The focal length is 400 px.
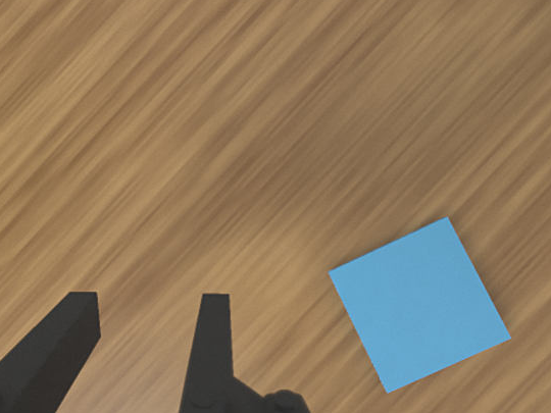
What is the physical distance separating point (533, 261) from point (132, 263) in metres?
0.16

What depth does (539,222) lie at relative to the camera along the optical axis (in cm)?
16.2

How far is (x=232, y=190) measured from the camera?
0.17 metres

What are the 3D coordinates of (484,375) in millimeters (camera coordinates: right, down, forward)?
(81, 66, 158)

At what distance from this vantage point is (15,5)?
0.18 meters

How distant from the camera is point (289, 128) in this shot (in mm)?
170

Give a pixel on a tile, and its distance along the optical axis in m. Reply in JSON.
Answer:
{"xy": [418, 305], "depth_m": 0.158}

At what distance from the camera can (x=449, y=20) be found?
17.1 cm

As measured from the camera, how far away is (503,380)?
15.8 cm

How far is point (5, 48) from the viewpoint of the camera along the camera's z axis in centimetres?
18.0

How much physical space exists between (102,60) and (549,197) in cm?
19.7

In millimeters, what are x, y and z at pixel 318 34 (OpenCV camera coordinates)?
(18, -74, 173)

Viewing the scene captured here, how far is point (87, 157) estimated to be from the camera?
0.17 meters

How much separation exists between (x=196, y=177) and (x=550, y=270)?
14.7cm

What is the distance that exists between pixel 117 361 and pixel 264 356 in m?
0.06
